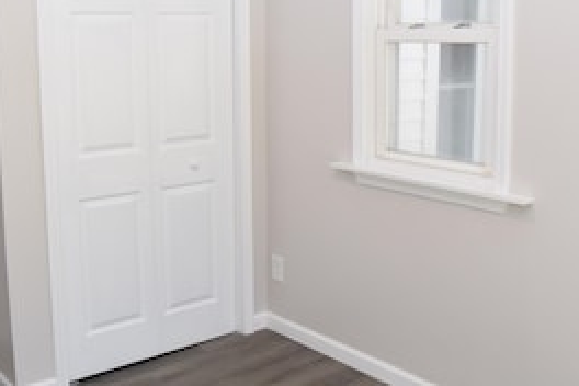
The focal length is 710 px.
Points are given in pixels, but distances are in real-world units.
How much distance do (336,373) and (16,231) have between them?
59.7 inches

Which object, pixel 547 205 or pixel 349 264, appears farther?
pixel 349 264

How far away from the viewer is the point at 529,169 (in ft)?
8.21

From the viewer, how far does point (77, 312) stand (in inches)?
124

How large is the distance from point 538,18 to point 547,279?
90cm

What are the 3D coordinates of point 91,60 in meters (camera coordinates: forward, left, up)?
(2.99, 0.84, 0.57)

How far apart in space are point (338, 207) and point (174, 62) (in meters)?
1.01

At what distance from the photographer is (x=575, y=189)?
2.39 m

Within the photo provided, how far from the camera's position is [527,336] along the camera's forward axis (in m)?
2.63

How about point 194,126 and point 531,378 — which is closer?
point 531,378

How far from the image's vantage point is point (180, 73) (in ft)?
10.7

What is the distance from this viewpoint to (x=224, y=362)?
341 cm

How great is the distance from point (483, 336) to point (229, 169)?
4.71 ft

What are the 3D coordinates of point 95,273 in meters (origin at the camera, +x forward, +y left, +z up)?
(3.19, 0.85, -0.34)

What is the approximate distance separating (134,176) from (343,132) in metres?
0.96

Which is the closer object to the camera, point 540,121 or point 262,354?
point 540,121

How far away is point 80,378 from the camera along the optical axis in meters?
3.24

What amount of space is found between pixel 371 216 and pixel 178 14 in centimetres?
126

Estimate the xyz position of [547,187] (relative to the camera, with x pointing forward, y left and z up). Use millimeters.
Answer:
(2467, -887, 24)

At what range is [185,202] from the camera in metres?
3.41

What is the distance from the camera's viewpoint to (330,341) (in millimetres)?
3455
